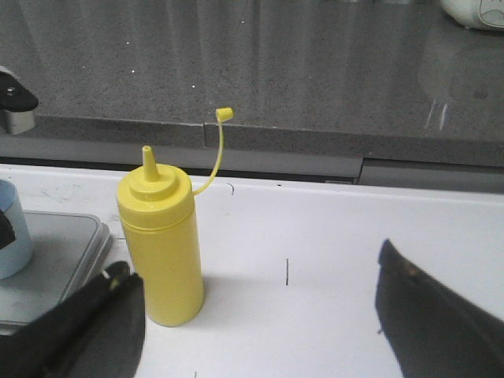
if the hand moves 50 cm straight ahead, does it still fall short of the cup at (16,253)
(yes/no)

no

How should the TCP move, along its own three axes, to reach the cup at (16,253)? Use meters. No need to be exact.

left by 0.24 m, down by 0.13 m, forward by 0.24 m

